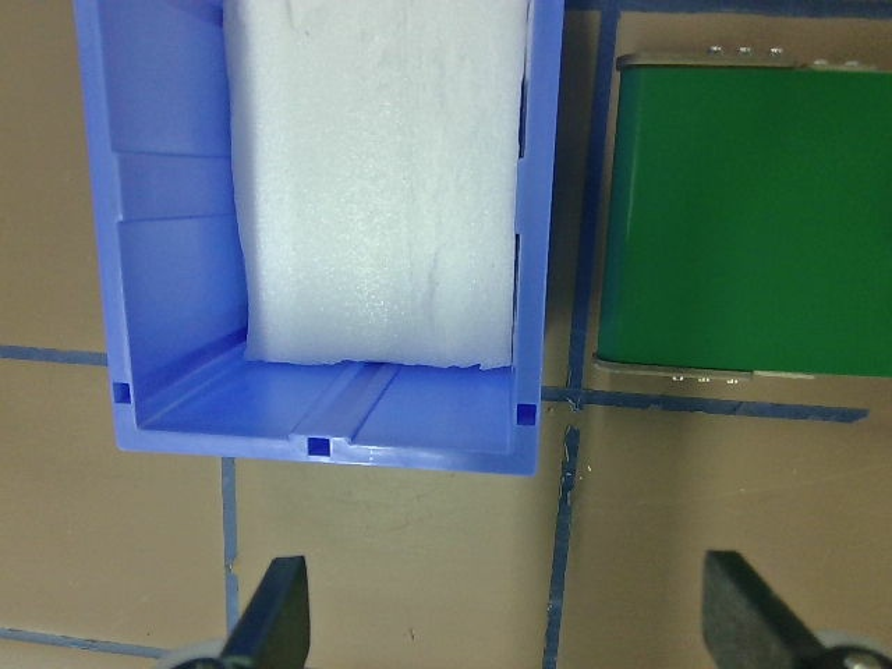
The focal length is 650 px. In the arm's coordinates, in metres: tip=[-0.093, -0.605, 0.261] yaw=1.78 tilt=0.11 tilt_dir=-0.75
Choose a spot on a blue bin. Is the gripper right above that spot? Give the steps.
Blue bin: pixel (187, 390)
Going straight down, the gripper lands at: (507, 408)
Error right in the picture ≈ -0.172 m
Error up in the picture ≈ -0.002 m
Picture right, in the arm's axes = (cos(yaw), sin(yaw)) = (cos(1.78), sin(1.78)) = (-0.208, 0.978)
Picture up, in the arm's axes = (-sin(yaw), cos(yaw)) = (-0.978, -0.208)
Move = error right · picture right + error up · picture up = -0.172 · (-0.208, 0.978) + (-0.002) · (-0.978, -0.208) = (0.038, -0.168) m
Goal = tip + move = (-0.093, -0.605) + (0.038, -0.168) = (-0.055, -0.773) m
Distance to move = √(0.038² + (-0.168)²) = 0.172 m
Lined up (within 0.02 m)? 0.172 ≥ 0.02, so no
